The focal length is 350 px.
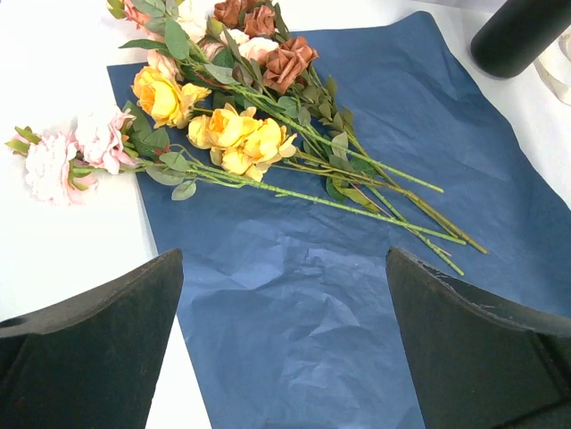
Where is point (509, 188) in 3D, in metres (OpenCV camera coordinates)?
(0.314, -0.041, 0.490)

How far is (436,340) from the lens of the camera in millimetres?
101

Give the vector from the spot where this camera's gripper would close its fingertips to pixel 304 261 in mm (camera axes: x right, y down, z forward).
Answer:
(20, 32, 243)

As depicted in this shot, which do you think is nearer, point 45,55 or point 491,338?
point 491,338

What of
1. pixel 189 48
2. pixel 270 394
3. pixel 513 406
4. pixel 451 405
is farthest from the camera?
pixel 189 48

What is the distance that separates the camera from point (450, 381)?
93mm

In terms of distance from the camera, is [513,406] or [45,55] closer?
[513,406]

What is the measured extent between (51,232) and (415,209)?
42.0 cm

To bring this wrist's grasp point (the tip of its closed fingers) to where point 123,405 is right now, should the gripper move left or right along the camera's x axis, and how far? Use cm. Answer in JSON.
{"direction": "left", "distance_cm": 4.4}

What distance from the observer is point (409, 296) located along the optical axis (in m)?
0.122

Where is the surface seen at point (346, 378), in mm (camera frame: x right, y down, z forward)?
(59, 165, 354)

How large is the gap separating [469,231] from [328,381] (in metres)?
0.267

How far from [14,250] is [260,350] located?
265 mm

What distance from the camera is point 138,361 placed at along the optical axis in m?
0.106

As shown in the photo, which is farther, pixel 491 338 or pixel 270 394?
pixel 270 394

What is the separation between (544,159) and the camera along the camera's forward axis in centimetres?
52.9

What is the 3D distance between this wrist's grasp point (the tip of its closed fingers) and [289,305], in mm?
235

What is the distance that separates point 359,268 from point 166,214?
226mm

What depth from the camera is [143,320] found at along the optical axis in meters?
0.109

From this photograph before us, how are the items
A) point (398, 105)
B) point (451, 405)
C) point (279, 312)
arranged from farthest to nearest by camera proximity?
1. point (398, 105)
2. point (279, 312)
3. point (451, 405)

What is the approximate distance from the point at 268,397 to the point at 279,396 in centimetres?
1.1

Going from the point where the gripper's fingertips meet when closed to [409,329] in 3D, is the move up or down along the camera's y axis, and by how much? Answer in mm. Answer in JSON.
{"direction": "down", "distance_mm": 22}

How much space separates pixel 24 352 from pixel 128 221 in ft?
1.111

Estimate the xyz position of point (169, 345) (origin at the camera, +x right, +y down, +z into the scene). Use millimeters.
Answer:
(-117, 127, 342)

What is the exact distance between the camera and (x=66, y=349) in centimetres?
7.2

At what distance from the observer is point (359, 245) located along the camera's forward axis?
1.361 ft

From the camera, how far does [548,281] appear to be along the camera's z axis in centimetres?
44.6
